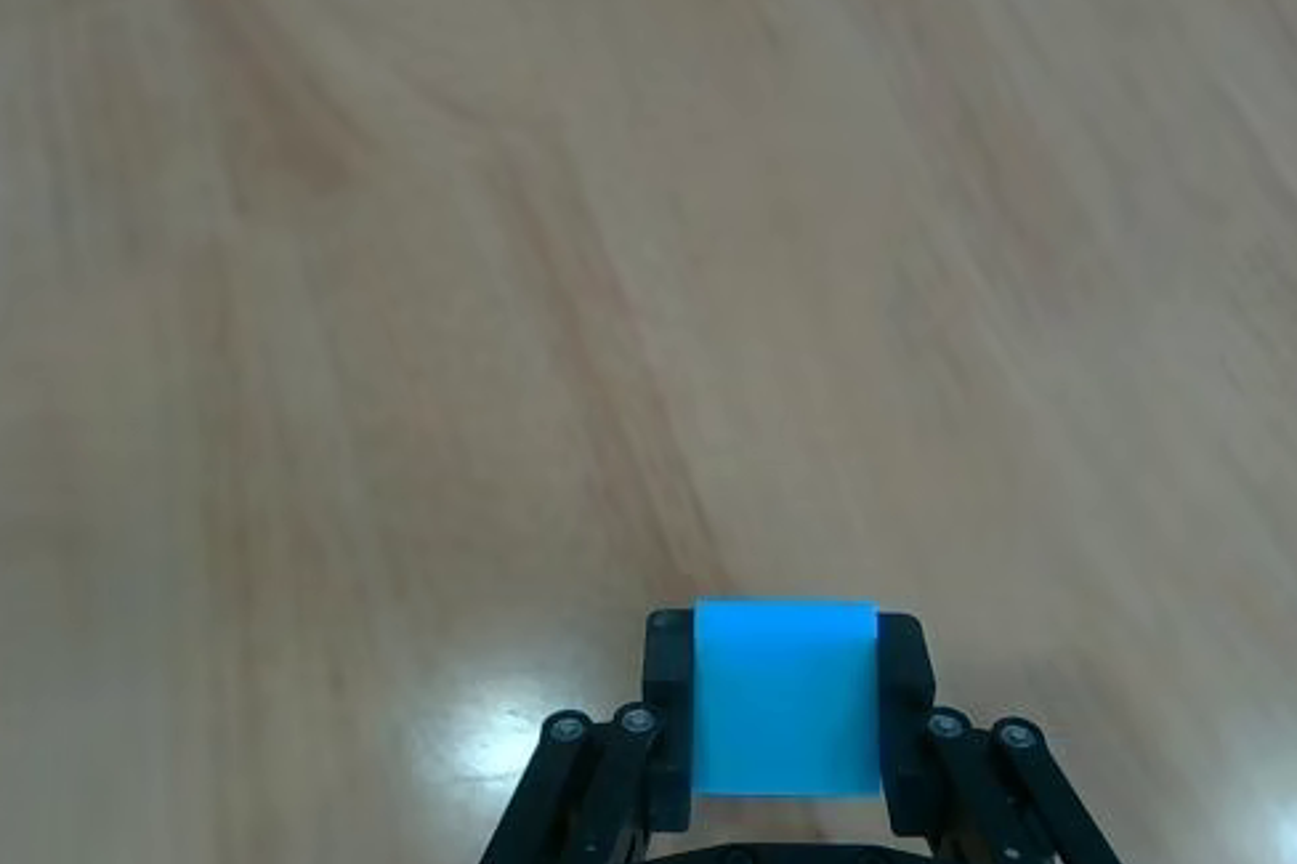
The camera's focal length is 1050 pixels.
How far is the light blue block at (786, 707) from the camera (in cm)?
15.2
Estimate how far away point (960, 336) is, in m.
0.23
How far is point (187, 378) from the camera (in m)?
0.22
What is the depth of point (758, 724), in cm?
15.8
